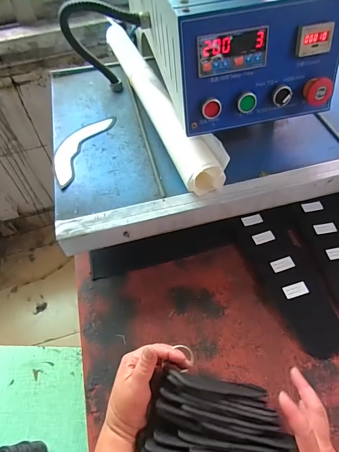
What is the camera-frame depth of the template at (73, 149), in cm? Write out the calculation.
Edge pixels: (114, 117), (61, 189)
Physical span across the line of sight ≈ 17.2 cm
Span in the image = √((114 - 61)² + (189 - 117)²) = 89 px
Focal length ≈ 310 px
Depth = focal length · physical span / span in the image = 310 · 17.2 / 89 = 59.9 cm
